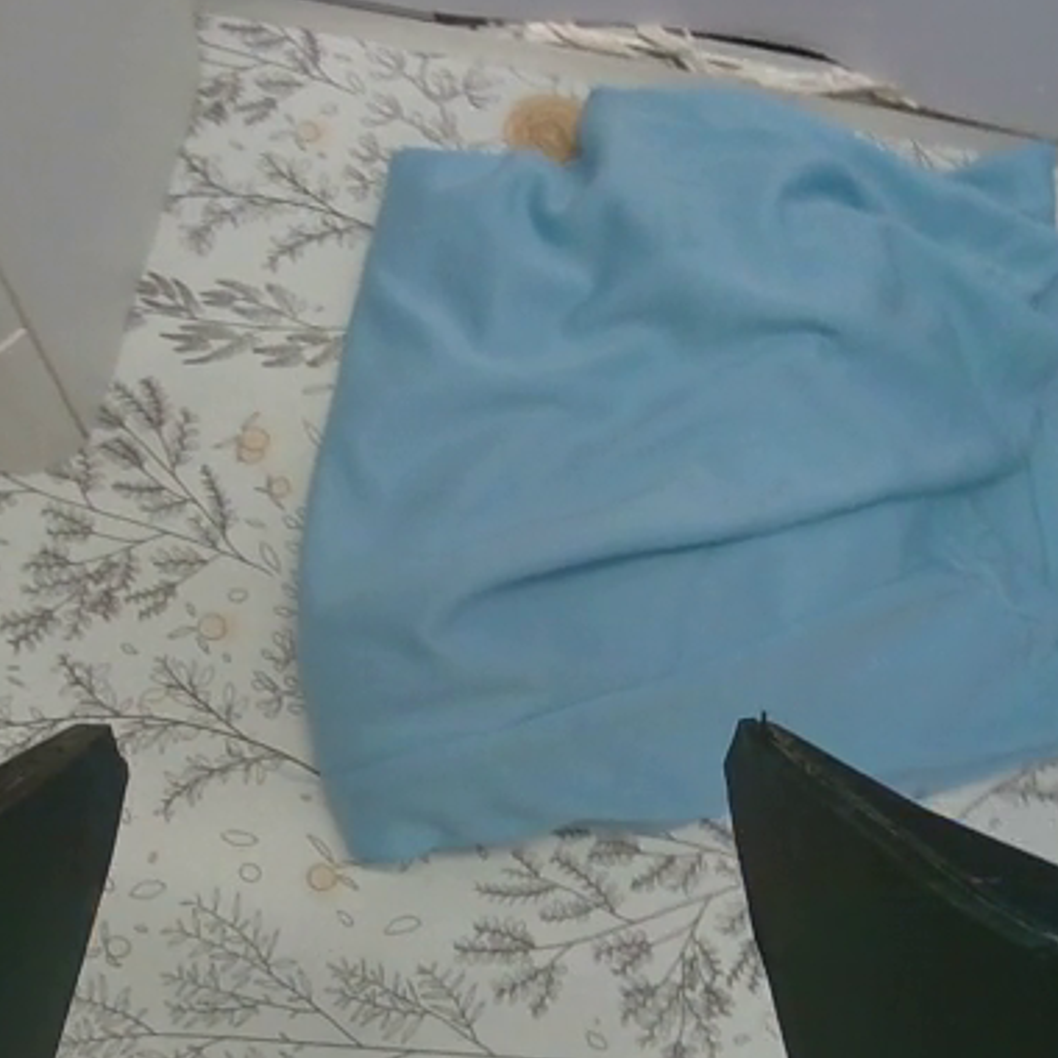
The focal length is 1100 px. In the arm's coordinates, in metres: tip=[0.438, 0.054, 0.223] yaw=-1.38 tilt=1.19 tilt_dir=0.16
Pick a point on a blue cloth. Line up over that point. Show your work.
Blue cloth: pixel (700, 444)
Spot straight below the gripper: (388, 864)
Error right in the image ≈ 0.099 m
Error up in the image ≈ 0.131 m
Image right, in the arm's axes = (cos(yaw), sin(yaw)) = (cos(-1.38), sin(-1.38)) = (0.190, -0.982)
Image up, in the arm's axes = (-sin(yaw), cos(yaw)) = (0.982, 0.190)
Move = error right * image right + error up * image up = 0.099 * (0.190, -0.982) + 0.131 * (0.982, 0.190) = (0.147, -0.072) m
Goal = tip + move = (0.438, 0.054) + (0.147, -0.072) = (0.585, -0.018) m
Length of the move = sqrt(0.147^2 + (-0.072)^2) = 0.164 m
Lined up before the move (within 0.02 m)? 0.164 >= 0.02, so no
